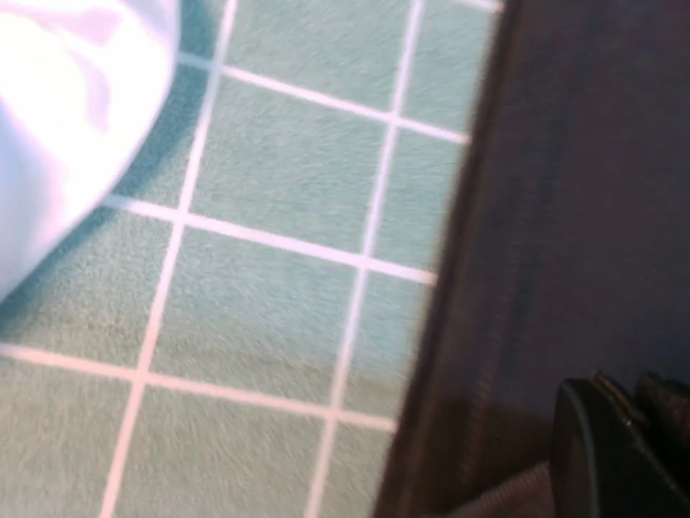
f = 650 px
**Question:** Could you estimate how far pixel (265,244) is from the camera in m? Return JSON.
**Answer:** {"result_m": 0.178}

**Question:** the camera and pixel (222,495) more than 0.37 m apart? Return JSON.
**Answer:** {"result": false}

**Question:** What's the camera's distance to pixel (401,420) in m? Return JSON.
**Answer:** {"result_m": 0.177}

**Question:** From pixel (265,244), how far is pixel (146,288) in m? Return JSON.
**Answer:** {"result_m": 0.033}

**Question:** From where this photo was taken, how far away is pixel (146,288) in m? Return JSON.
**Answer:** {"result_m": 0.172}

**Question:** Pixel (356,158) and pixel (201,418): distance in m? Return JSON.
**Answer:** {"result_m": 0.082}

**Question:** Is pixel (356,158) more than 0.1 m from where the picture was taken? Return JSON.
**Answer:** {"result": true}

